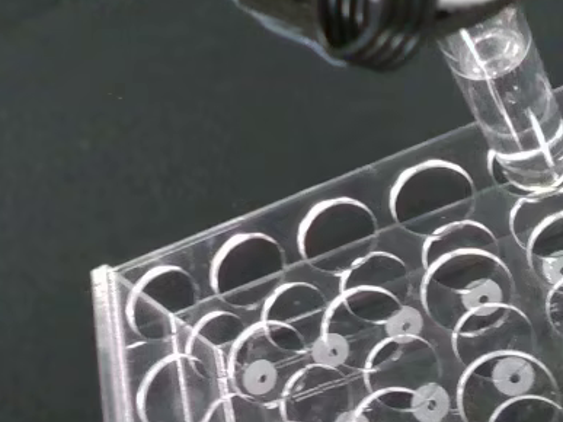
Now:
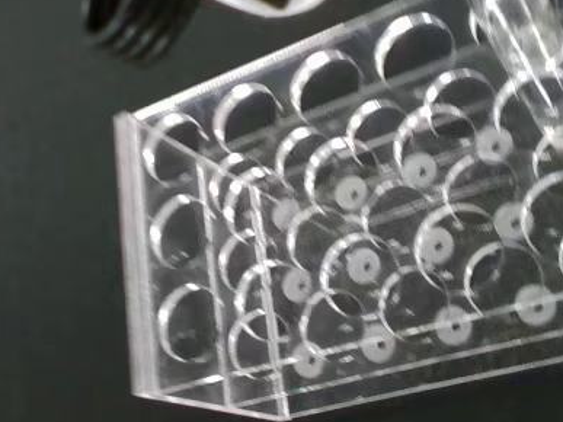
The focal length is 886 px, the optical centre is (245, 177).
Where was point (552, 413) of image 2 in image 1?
out of view
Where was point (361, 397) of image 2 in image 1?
out of view
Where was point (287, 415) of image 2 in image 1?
out of view
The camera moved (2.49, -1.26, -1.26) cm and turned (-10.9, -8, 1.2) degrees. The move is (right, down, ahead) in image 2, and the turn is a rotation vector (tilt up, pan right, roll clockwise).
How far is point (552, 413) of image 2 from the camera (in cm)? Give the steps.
In image 1: out of view, so can't triangulate
Depth ≈ 24.3 cm
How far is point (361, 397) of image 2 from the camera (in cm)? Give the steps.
In image 1: out of view, so can't triangulate
Depth ≈ 27.1 cm
